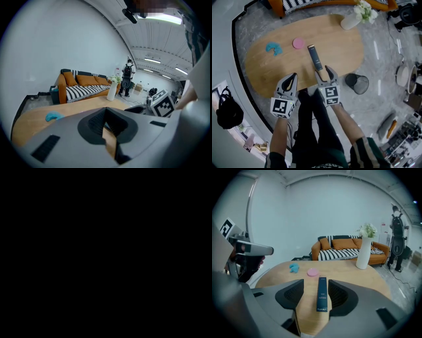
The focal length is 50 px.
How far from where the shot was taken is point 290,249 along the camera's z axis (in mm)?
1365

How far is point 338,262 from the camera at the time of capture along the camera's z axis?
431 mm

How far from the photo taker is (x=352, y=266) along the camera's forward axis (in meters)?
0.336

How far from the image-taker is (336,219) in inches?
39.46

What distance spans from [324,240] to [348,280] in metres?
1.000

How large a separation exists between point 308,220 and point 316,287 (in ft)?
4.608

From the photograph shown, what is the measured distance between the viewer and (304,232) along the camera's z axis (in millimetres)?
1267

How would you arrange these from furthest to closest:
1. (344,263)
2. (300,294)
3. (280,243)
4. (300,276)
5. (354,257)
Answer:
(280,243)
(354,257)
(344,263)
(300,276)
(300,294)

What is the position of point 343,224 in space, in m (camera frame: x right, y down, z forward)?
(0.695, -0.784, 1.015)

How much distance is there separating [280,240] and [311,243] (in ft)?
2.622

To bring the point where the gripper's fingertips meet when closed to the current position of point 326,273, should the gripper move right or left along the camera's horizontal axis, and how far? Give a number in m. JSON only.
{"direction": "right", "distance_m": 0.076}

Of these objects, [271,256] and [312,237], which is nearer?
[271,256]

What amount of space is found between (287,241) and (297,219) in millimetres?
680

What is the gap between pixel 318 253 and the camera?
2.686 feet

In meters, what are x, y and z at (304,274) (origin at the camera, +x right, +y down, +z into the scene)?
(-0.086, 0.139, 0.335)

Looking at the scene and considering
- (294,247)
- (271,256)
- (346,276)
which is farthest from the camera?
(294,247)

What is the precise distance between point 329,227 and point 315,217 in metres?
0.425

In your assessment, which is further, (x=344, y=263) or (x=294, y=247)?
(x=294, y=247)

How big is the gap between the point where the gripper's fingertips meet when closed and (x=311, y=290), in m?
0.171

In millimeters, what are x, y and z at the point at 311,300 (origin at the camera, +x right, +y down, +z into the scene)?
(-23, 200, 174)

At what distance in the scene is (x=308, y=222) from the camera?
113.8 centimetres

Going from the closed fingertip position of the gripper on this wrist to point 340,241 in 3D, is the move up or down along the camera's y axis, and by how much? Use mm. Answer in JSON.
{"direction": "up", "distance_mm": 340}

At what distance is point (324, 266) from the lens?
1.333 feet

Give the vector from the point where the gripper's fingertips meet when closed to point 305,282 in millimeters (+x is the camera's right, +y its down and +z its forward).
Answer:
(-56, 111, 165)

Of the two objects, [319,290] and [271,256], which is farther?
[271,256]

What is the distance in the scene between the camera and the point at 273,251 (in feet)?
0.381

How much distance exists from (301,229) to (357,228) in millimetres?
1532
